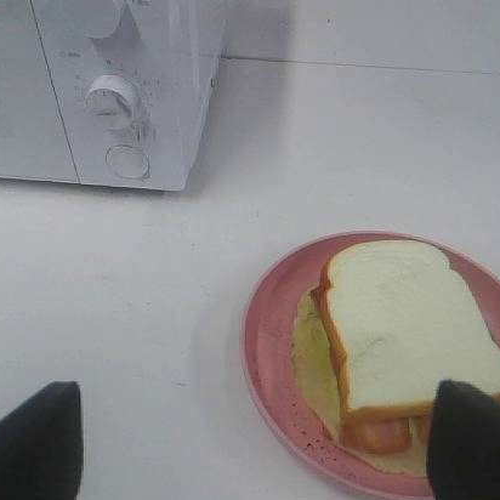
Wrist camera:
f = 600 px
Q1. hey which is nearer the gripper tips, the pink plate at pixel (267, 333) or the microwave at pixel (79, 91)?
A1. The pink plate

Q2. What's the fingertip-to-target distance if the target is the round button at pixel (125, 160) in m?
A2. About 0.416 metres

